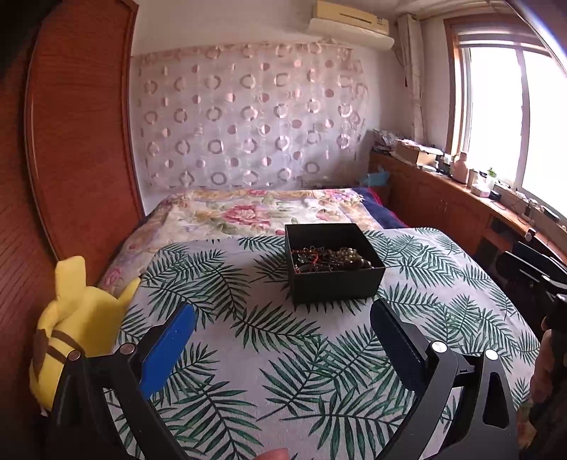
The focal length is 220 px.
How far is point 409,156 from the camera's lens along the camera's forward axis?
1.557 m

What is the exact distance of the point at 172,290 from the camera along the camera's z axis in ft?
1.009

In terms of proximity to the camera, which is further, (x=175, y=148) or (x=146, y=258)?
(x=175, y=148)

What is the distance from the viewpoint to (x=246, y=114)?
176.4cm

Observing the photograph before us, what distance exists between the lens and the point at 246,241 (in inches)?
16.90

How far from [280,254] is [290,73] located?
6.543ft

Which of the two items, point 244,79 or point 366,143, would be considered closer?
point 244,79

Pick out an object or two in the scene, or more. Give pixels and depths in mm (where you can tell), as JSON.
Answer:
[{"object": "floral quilt", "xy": [248, 212], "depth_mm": 1223}, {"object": "wooden counter", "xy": [461, 198], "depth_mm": 1074}, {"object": "wooden wardrobe", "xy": [71, 142]}, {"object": "open black box", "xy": [337, 287], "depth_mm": 280}, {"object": "yellow plush toy", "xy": [78, 318]}, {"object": "leaf-print cloth", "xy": [284, 382], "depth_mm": 196}]

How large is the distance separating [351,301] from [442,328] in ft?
0.501

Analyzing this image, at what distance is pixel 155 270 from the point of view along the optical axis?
1.120ft

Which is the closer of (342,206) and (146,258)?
(146,258)

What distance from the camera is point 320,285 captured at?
0.275 m

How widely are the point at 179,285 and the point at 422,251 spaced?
18.76 inches

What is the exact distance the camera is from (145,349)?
6.5 cm

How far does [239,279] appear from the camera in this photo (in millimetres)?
338

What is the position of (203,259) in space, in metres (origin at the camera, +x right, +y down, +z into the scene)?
(-0.143, 0.034, 0.377)

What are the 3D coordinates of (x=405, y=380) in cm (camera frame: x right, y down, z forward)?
(5.0, 5.7, 6.5)

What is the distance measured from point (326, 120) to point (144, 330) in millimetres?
2190
